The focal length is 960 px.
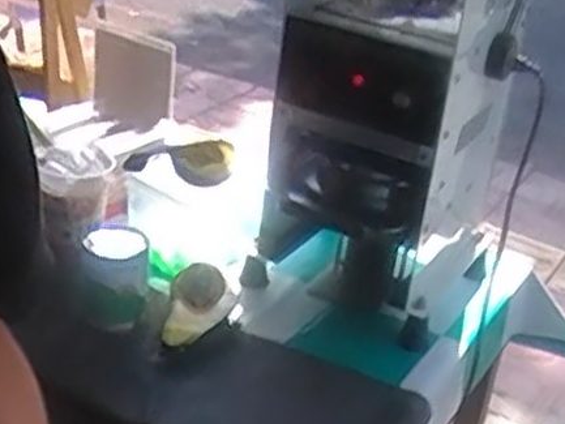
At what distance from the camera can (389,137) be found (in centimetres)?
103.4

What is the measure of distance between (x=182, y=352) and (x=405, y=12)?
1.406 feet

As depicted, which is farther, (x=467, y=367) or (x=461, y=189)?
(x=461, y=189)

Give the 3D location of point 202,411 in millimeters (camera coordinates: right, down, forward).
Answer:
(-80, 202, 982)

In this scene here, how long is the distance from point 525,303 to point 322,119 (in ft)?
1.623

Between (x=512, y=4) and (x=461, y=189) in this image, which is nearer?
(x=512, y=4)

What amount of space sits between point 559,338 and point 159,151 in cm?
63.0

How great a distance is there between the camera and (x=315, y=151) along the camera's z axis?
3.582ft

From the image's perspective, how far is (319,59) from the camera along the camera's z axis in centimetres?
106.5

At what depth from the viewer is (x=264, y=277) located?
1240mm

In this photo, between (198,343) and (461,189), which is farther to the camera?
(461,189)

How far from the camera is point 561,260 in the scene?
8.802 feet

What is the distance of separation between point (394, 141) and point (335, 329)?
256mm

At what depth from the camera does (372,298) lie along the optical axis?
115.5 centimetres

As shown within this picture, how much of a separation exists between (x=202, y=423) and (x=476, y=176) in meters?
0.497

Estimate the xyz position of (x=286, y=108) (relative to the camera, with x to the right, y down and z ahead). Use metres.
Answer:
(0.005, -0.115, 1.074)

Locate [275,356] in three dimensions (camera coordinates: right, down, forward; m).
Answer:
(-0.007, 0.162, 1.079)

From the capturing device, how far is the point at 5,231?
0.406m

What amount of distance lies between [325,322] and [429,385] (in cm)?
14.6

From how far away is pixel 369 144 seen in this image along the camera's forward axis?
104.6 cm

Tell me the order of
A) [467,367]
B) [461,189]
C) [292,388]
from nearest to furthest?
[292,388] < [467,367] < [461,189]

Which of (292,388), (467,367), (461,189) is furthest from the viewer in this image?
(461,189)

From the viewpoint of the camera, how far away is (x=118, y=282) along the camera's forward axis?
1.069 meters
